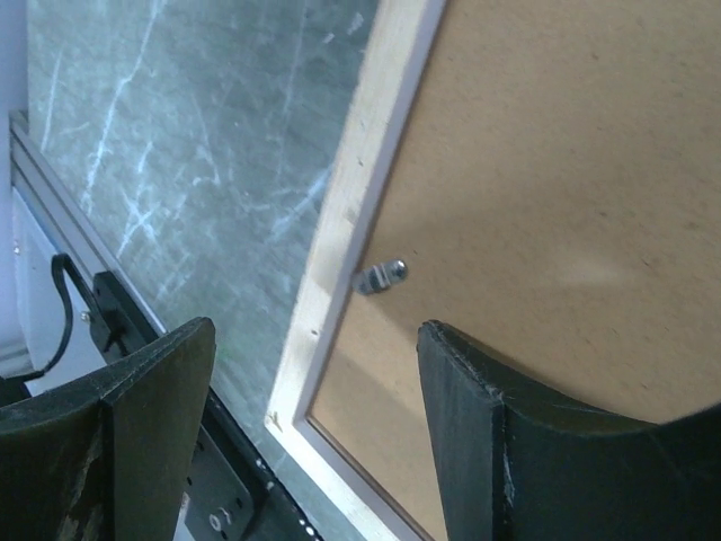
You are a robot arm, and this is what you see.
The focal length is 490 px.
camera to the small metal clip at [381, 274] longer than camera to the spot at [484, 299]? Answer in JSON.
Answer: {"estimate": true}
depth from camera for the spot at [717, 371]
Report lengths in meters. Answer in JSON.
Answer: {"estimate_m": 0.108}
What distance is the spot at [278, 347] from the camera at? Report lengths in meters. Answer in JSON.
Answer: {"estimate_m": 0.229}
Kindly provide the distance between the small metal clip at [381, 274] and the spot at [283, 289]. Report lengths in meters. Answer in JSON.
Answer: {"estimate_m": 0.069}
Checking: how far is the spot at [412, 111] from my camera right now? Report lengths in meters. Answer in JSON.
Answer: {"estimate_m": 0.142}
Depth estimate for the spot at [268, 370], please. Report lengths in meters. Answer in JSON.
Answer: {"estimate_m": 0.239}
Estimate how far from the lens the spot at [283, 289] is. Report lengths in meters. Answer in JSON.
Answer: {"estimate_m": 0.217}
